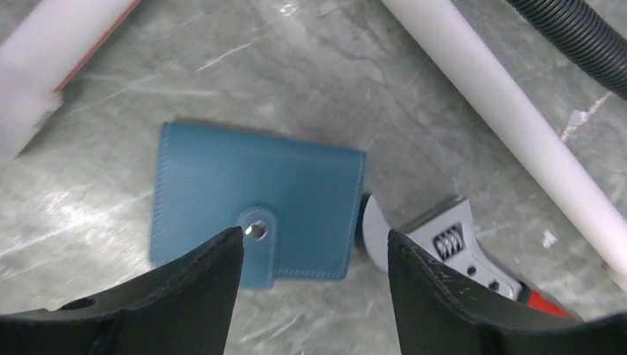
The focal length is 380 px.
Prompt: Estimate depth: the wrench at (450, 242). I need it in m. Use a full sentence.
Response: The depth of the wrench at (450, 242) is 0.222m.

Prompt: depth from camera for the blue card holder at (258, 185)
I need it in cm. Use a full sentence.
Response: The blue card holder at (258, 185) sits 19.4cm from the camera.

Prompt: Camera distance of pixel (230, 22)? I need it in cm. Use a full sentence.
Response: The depth of pixel (230, 22) is 20.0cm.

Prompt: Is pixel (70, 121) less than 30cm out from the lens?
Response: yes

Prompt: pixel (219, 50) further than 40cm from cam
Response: no

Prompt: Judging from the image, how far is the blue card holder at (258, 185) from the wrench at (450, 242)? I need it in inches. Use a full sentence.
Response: The blue card holder at (258, 185) and the wrench at (450, 242) sit about 4.7in from each other.

